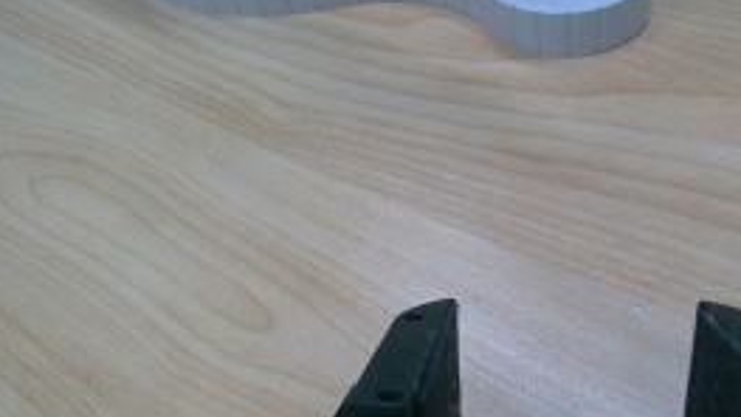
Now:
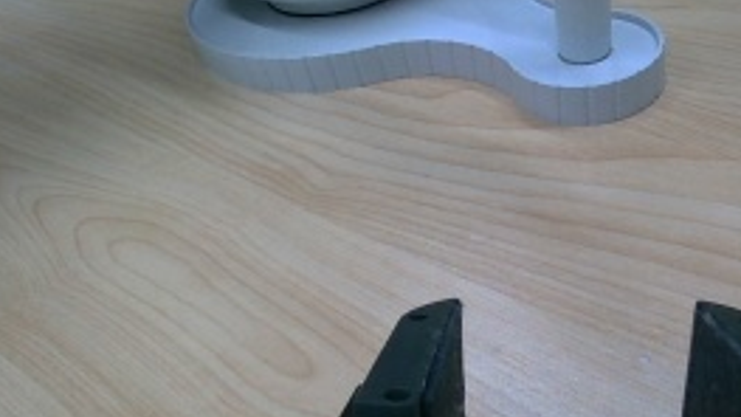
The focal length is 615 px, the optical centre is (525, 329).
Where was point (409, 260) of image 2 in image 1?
[378, 201]
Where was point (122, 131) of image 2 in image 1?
[42, 55]
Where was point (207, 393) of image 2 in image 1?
[151, 348]
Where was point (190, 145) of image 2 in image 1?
[123, 72]
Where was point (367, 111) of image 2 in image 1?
[325, 38]
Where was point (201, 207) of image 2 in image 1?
[138, 142]
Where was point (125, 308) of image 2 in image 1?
[53, 254]
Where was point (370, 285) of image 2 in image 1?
[334, 229]
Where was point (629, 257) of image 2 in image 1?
[618, 199]
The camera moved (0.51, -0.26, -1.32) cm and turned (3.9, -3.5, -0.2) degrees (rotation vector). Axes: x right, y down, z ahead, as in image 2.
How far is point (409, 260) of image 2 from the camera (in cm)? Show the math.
Same point in image 1: (378, 201)
Lens distortion: small
Corrected for the turn = (378, 201) rotated by (-3.9, 3.5, 0.2) degrees = (419, 245)
Shift in y = 245 - 260 = -15 px
Pixels from centre = 245 - 329 = -84 px
Depth = (focal length * move down - pixels from centre * move ahead) / shift = (615 * (-0.26) - (-84) * (-1.32)) / (-15) = (-159.9 - 110.88) / (-15) = -270.78 / (-15) = 18.1 cm
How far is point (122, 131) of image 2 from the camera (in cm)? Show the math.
Same point in image 1: (42, 55)
Lens distortion: small
Corrected for the turn = (42, 55) rotated by (-3.9, 3.5, 0.2) degrees = (112, 113)
Shift in y = 113 - 131 = -18 px
Pixels from centre = 113 - 329 = -216 px
Depth = (focal length * move down - pixels from centre * move ahead) / shift = (615 * (-0.26) - (-216) * (-1.32)) / (-18) = (-159.9 - 285.12) / (-18) = -445.02 / (-18) = 24.7 cm
